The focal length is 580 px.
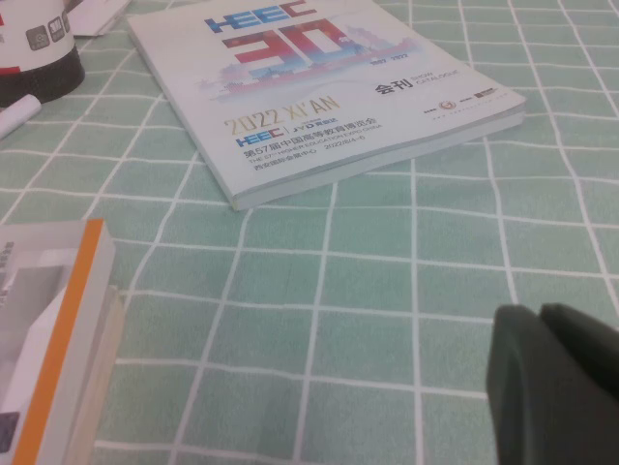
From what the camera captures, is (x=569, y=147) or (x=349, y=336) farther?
(x=569, y=147)

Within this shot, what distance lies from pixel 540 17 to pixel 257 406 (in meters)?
0.488

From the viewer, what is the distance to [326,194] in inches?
14.32

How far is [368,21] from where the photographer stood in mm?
534

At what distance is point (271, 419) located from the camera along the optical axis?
248mm

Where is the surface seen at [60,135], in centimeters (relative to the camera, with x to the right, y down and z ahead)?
(-17.4, -7.5, 42.5)

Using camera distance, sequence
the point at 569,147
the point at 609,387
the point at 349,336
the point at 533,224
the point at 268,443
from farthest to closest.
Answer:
the point at 569,147 → the point at 533,224 → the point at 349,336 → the point at 268,443 → the point at 609,387

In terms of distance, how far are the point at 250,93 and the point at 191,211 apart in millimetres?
130

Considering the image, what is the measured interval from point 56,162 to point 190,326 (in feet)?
0.606

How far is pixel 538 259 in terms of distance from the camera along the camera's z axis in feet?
1.036

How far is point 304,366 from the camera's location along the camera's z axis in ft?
0.878

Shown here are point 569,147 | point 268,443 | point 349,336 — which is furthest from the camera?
point 569,147

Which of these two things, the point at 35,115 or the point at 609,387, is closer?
the point at 609,387

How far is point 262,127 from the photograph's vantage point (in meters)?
0.403

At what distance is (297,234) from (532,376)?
0.864ft

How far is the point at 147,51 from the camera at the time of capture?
1.649 feet

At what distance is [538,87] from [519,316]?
409 millimetres

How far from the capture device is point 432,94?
1.416ft

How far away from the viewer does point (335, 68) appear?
47.0cm

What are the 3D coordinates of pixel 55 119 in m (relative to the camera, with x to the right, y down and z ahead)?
(-0.184, -0.089, 0.441)

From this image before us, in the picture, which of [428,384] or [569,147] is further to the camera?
[569,147]

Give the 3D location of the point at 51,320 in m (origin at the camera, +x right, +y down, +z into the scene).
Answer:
(-0.101, 0.033, 0.237)

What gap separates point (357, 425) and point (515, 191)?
0.191 meters
